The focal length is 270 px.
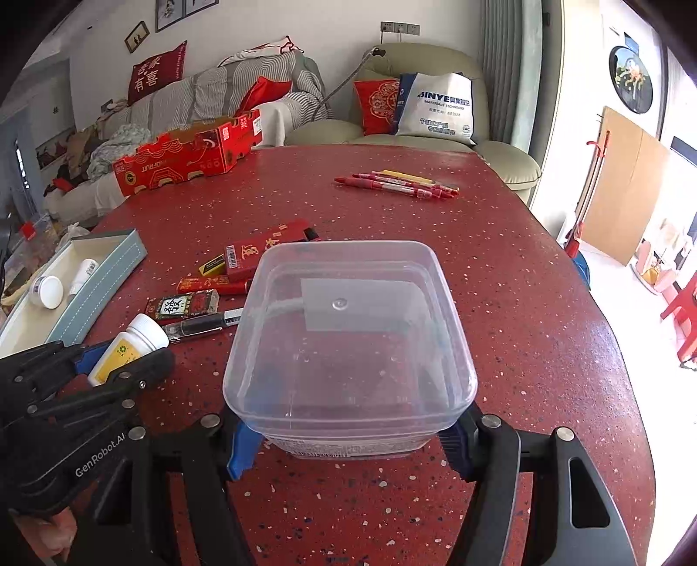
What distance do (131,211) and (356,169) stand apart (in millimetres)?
409

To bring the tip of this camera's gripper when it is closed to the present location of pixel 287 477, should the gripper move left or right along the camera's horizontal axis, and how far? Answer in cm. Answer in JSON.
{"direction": "left", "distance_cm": 3.2}

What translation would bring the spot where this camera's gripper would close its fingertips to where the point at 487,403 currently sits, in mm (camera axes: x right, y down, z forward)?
(77, 24, 3)

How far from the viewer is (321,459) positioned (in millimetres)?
113

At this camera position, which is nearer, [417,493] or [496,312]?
[417,493]

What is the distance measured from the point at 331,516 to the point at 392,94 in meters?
1.423

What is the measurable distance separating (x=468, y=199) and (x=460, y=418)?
0.318 meters

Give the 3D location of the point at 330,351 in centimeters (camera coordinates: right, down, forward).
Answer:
(-0.7, 1.7, 8.3)

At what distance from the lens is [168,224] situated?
0.289 m

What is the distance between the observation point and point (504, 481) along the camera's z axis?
1.85 inches

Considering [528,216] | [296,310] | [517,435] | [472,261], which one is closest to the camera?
[517,435]

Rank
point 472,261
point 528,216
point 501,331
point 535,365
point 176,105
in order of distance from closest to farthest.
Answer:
point 535,365
point 501,331
point 472,261
point 528,216
point 176,105

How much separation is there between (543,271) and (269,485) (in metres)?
0.278

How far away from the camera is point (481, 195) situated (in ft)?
1.086

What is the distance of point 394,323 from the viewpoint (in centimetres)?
8.8

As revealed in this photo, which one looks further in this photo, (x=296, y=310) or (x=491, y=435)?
(x=296, y=310)

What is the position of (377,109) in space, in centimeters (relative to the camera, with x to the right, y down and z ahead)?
(12.1, -89.1, 104.0)

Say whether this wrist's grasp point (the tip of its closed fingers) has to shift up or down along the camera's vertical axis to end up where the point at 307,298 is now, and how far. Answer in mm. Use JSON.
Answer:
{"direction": "up", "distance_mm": 36}

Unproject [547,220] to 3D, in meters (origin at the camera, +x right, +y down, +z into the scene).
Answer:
(1.086, -0.429, 1.154)

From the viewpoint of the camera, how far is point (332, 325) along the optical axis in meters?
0.089

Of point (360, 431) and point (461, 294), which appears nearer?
point (360, 431)

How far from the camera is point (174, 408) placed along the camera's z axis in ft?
0.419

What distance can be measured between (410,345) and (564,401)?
5.45 inches

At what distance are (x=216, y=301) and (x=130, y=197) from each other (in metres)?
0.487

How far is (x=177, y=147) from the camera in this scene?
14.08 inches

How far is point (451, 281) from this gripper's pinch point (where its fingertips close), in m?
0.119

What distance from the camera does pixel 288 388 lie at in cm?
7.6
